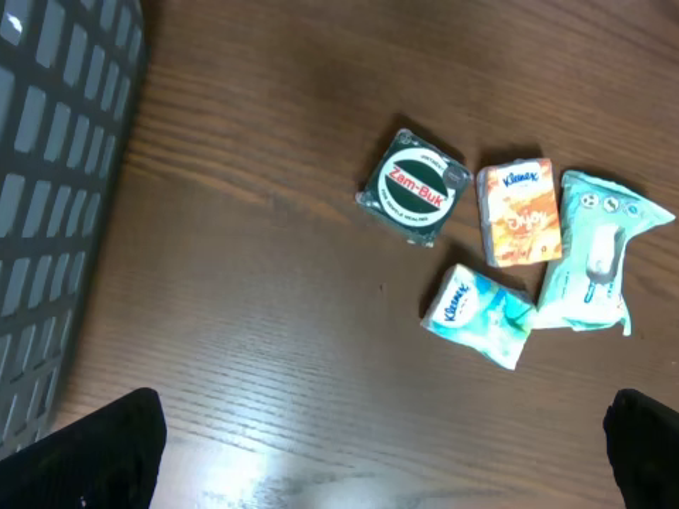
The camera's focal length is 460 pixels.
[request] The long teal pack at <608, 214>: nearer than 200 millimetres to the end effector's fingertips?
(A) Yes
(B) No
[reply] (B)
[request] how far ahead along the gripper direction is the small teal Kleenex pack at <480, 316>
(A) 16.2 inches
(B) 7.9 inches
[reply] (B)
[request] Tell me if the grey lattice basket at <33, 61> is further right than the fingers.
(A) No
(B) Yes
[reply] (A)
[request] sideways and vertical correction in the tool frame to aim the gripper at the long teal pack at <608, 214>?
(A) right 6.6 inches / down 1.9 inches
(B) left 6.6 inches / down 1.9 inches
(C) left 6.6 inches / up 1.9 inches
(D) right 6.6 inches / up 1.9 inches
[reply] (A)
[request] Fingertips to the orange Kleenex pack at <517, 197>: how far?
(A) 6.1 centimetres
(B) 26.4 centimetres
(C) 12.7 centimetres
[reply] (B)
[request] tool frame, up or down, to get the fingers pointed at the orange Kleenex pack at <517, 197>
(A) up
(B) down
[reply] (B)
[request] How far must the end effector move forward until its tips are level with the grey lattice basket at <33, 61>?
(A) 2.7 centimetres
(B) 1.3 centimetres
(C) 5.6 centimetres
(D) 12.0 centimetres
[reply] (D)
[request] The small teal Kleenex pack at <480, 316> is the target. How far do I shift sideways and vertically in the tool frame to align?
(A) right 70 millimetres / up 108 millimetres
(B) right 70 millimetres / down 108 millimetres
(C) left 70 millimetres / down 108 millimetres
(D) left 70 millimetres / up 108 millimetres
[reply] (B)
